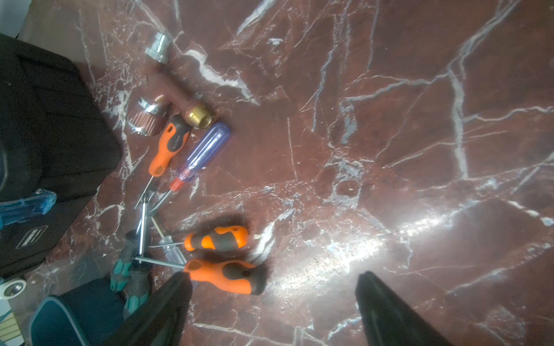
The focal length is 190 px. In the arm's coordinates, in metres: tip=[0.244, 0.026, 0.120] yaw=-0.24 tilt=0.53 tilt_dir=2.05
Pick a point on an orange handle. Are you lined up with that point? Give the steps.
Orange handle: at (174, 137)
Where the gripper would land: (313, 216)
Offset right in the picture: about -0.154 m
Offset up in the picture: about 0.075 m
Picture right, in the arm's axes = (cos(yaw), sin(yaw)) = (cos(-0.24), sin(-0.24)) = (0.971, -0.238)
Picture up, in the arm's axes = (-sin(yaw), cos(yaw)) = (0.238, 0.971)
Move = offset right * picture right + offset up * picture up = -0.154 * (0.971, -0.238) + 0.075 * (0.238, 0.971) = (-0.132, 0.109) m
Target = tip + move = (0.244, 0.026) + (-0.132, 0.109) = (0.112, 0.135) m
Length of the move = sqrt((-0.132)^2 + 0.109^2) = 0.171 m
Lined up (within 0.02 m)? 0.171 >= 0.02, so no
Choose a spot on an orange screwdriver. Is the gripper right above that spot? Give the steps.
Orange screwdriver: at (235, 276)
Where the gripper would land: (313, 216)
Offset right in the picture: about -0.078 m
Offset up in the picture: about -0.065 m
Picture right, in the arm's axes = (cos(yaw), sin(yaw)) = (cos(-0.24), sin(-0.24)) = (0.971, -0.238)
Picture up, in the arm's axes = (-sin(yaw), cos(yaw)) = (0.238, 0.971)
Move = offset right * picture right + offset up * picture up = -0.078 * (0.971, -0.238) + (-0.065) * (0.238, 0.971) = (-0.091, -0.045) m
Target = tip + move = (0.244, 0.026) + (-0.091, -0.045) = (0.153, -0.019) m
Length of the move = sqrt((-0.091)^2 + (-0.045)^2) = 0.102 m
Lined up (within 0.02 m)? 0.102 >= 0.02, so no
